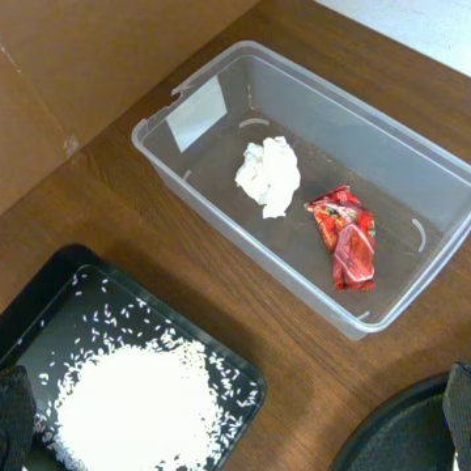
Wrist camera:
Question: How far are the tips of the gripper jaws from the white sticker? A rough figure will do. Reply in plain English.
Answer: The Euclidean distance from the gripper fingertips to the white sticker is 45 centimeters.

Question: Teleop check — nudging the hand 50 centimeters forward, would it still be short of the red wrapper?
Answer: No

Question: left/right distance from the fingertips to the red wrapper
A rough figure will do. Reply in plain English.
Answer: To be in line with the red wrapper, the fingertips should slide 11 centimeters right.

